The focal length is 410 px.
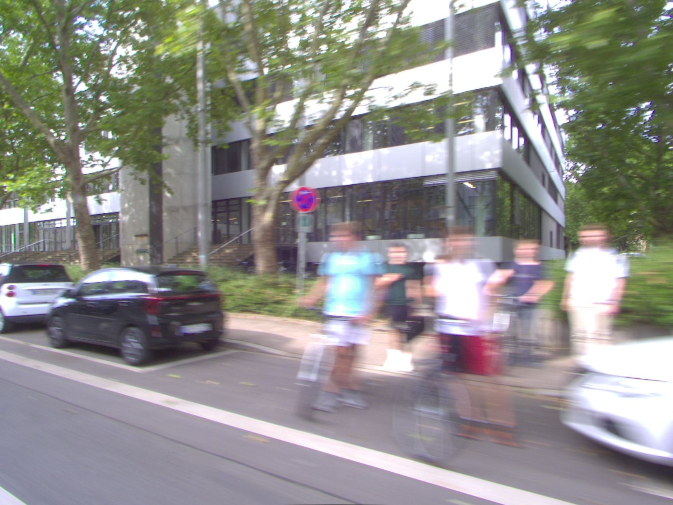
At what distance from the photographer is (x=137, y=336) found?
20.1 feet

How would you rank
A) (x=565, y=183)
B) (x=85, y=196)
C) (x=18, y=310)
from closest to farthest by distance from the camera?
(x=18, y=310), (x=85, y=196), (x=565, y=183)

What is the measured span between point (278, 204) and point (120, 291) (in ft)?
15.5

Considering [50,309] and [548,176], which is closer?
[50,309]

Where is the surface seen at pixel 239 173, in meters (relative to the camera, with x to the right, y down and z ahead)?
(-6.62, -5.21, 28.27)

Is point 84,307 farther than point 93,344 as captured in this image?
No

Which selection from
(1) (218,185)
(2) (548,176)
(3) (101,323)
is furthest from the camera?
(2) (548,176)

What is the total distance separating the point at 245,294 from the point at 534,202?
90.4 feet

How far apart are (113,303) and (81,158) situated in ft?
37.2

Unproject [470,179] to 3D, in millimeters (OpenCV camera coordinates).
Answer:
(6510, -3385, 20179)

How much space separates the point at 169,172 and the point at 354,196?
1116 centimetres

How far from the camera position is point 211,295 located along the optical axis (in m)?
6.96

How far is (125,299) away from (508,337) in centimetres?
588

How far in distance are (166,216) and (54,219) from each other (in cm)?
2635

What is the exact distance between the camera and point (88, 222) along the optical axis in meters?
15.5

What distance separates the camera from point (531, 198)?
1139 inches

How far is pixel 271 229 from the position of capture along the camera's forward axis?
11.0 metres

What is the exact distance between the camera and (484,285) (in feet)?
12.5

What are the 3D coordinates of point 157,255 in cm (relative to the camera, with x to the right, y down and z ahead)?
(-975, 15, 2246)

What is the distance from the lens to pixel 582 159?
63.1 feet

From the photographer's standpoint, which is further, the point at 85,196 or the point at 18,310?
the point at 85,196

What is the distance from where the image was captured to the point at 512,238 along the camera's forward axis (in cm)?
2295

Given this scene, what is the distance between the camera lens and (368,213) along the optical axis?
1283 inches
